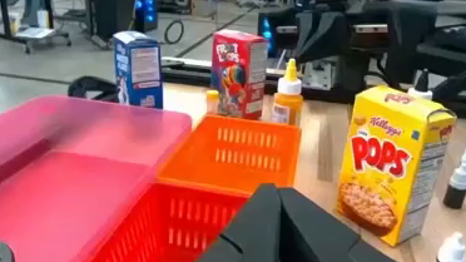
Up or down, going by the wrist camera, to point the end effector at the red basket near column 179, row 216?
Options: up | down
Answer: down
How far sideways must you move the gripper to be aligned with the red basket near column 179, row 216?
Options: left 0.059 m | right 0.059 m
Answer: left 0.059 m
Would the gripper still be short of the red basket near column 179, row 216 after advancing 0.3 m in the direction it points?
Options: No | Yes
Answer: No
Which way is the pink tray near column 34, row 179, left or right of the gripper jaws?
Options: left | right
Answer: left
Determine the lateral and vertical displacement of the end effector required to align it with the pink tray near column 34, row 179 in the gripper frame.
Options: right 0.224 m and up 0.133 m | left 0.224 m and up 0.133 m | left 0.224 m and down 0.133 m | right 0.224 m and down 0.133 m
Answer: left 0.224 m and down 0.133 m
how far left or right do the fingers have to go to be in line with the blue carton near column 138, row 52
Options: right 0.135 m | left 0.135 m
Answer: left 0.135 m
